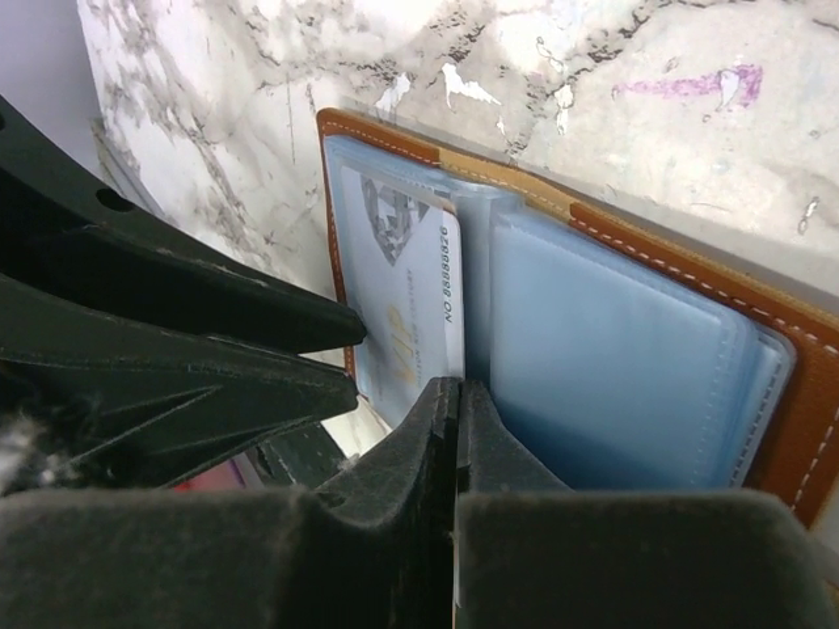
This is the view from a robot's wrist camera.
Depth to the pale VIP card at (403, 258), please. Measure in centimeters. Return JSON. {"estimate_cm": 15.1}
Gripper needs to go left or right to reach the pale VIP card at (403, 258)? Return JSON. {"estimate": "left"}
